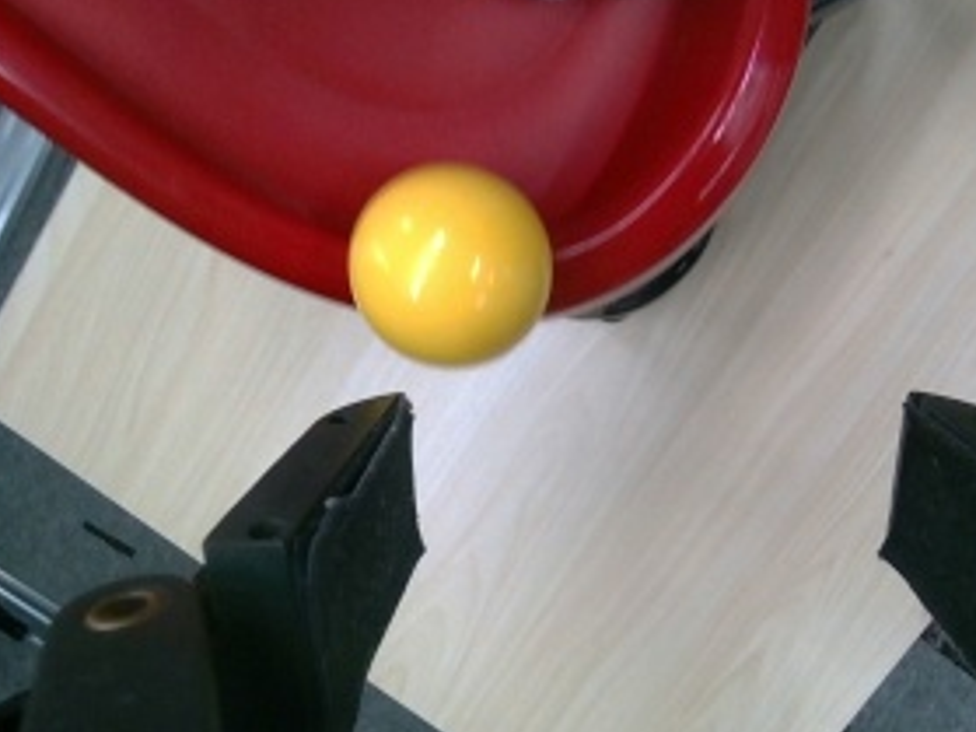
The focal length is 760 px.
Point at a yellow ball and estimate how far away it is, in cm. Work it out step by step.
Pixel: (449, 260)
Edge pixels: (348, 266), (550, 266)
Apparent span = 550 - 348 = 202 px
Real span ≈ 3.0 cm
Depth = focal length * real span / apparent span = 760 * 3.0 / 202 = 11.3 cm
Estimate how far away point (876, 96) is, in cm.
42.4
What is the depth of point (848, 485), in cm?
45.3
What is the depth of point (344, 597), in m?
0.077
